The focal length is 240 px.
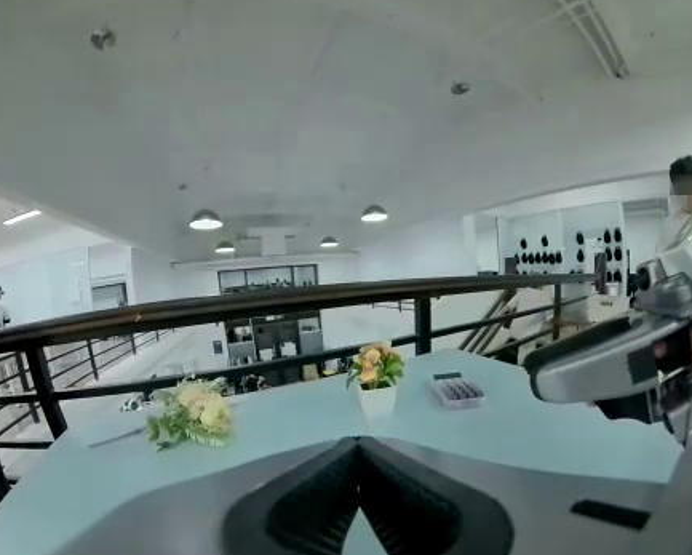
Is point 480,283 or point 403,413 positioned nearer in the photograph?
point 403,413

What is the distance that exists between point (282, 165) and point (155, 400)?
4.529 metres

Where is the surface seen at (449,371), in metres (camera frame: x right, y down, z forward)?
(0.288, 0.255, 0.598)

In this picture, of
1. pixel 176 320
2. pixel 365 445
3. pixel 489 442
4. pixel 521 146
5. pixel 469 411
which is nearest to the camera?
pixel 365 445

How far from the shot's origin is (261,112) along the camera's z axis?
2.937m

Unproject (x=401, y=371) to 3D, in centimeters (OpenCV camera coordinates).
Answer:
(10.8, 17.9, 43.1)

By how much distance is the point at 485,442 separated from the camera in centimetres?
29.5

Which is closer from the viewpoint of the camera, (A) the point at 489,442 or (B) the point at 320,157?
(A) the point at 489,442

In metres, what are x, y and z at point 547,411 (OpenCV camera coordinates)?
(0.393, 0.247, 0.337)

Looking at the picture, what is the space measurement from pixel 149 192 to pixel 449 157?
5200 mm

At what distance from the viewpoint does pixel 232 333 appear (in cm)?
684.4

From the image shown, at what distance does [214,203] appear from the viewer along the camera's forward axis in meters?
4.759

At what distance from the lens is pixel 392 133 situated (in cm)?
372.2

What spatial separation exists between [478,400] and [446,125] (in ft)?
14.231

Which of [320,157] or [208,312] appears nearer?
[208,312]

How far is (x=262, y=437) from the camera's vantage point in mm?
359

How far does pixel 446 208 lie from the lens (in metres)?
4.098

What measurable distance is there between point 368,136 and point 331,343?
5.624 meters

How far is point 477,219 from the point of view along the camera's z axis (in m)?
4.386

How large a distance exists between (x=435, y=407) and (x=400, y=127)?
4165mm

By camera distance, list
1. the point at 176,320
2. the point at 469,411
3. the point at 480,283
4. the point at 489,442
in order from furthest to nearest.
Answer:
the point at 480,283 → the point at 176,320 → the point at 469,411 → the point at 489,442

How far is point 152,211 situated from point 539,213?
7.505m

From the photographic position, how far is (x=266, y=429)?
38.6cm
